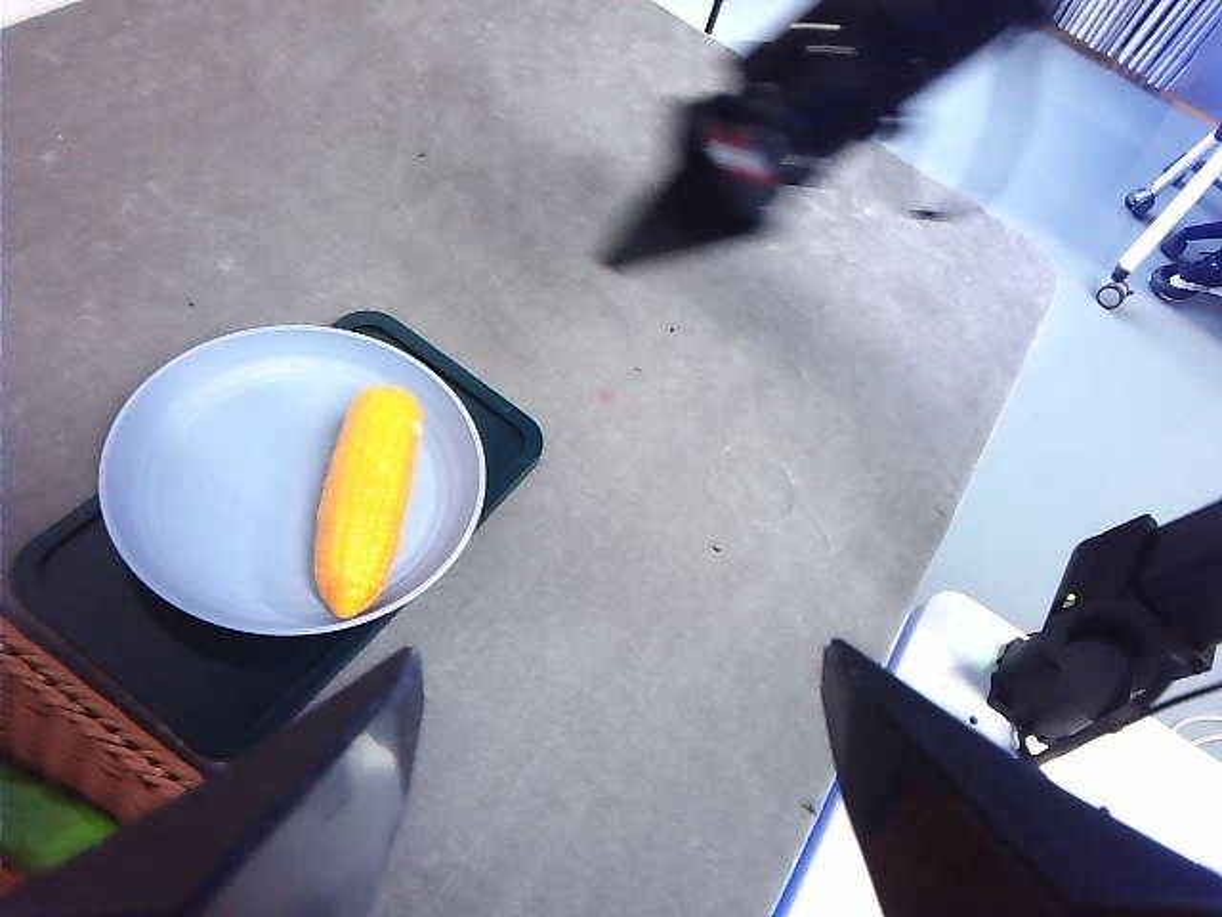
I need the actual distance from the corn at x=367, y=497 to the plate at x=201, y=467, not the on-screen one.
106 mm
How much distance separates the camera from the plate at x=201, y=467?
504 mm
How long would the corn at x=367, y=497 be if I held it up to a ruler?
139 mm
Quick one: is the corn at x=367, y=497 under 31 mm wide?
No
